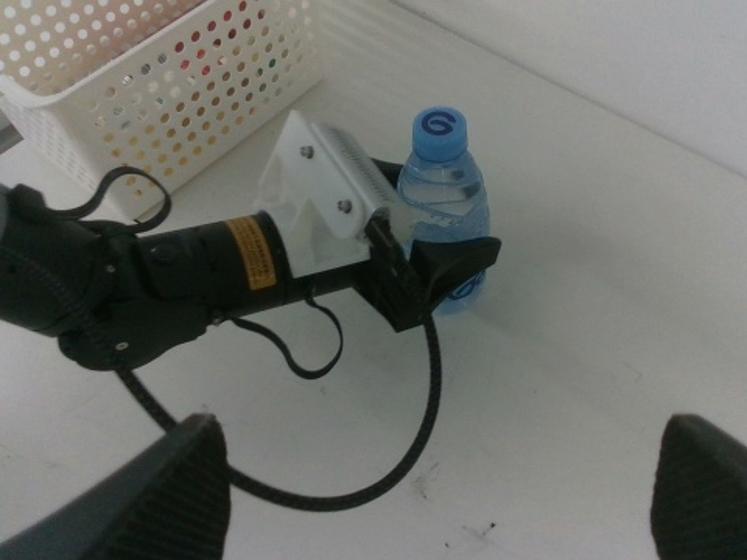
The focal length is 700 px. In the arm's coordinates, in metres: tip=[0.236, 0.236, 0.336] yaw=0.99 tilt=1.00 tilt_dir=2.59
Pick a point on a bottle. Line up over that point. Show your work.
Bottle: pixel (439, 185)
Going straight down, the gripper lands: below the picture
Offset right in the picture ≈ 0.007 m
Offset up in the picture ≈ 0.256 m
Picture right, in the arm's axes = (cos(yaw), sin(yaw)) = (cos(0.99), sin(0.99)) = (0.549, 0.836)
Picture up, in the arm's axes = (-sin(yaw), cos(yaw)) = (-0.836, 0.549)
Move = offset right × picture right + offset up × picture up = 0.007 × (0.549, 0.836) + 0.256 × (-0.836, 0.549) = (-0.210, 0.146) m
Goal = tip + move = (0.236, 0.236) + (-0.210, 0.146) = (0.026, 0.382) m
Length of the move = √((-0.210)² + 0.146²) = 0.256 m
Lined up already (within 0.02 m)? 0.256 ≥ 0.02, so no
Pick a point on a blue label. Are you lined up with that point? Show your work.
Blue label: pixel (439, 119)
Going straight down, the gripper lands: below the picture
Offset right in the picture ≈ 0.007 m
Offset up in the picture ≈ 0.269 m
Picture right, in the arm's axes = (cos(yaw), sin(yaw)) = (cos(0.99), sin(0.99)) = (0.549, 0.836)
Picture up, in the arm's axes = (-sin(yaw), cos(yaw)) = (-0.836, 0.549)
Move = offset right × picture right + offset up × picture up = 0.007 × (0.549, 0.836) + 0.269 × (-0.836, 0.549) = (-0.221, 0.154) m
Goal = tip + move = (0.236, 0.236) + (-0.221, 0.154) = (0.015, 0.390) m
Length of the move = √((-0.221)² + 0.154²) = 0.269 m
Lined up (within 0.02 m)? 0.269 ≥ 0.02, so no
